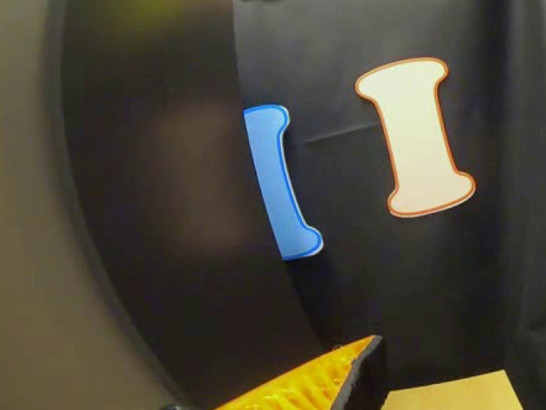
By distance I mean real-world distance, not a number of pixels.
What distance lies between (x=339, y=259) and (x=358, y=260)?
0.013 m

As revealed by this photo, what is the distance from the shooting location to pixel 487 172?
25.2cm

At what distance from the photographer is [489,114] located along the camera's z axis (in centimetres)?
24.6

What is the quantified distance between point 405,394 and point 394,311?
0.258 feet

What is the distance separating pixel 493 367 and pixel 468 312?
0.224ft

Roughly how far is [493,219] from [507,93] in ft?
0.359

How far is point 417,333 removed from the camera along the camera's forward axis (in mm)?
283

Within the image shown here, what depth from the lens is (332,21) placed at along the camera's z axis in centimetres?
26.5

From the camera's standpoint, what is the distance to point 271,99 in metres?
0.280

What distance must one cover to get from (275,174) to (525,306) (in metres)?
0.220

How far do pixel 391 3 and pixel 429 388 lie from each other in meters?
0.333

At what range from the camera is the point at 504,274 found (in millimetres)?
262

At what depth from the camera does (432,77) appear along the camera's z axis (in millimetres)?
250

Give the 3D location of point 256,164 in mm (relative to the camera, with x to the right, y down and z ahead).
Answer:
(-11, -29, 265)

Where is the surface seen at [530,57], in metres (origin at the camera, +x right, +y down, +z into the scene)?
(0.178, -0.126, 0.227)

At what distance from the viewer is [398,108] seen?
259 mm

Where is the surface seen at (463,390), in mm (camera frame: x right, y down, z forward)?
(120, 159, 241)

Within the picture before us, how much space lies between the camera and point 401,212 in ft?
0.882
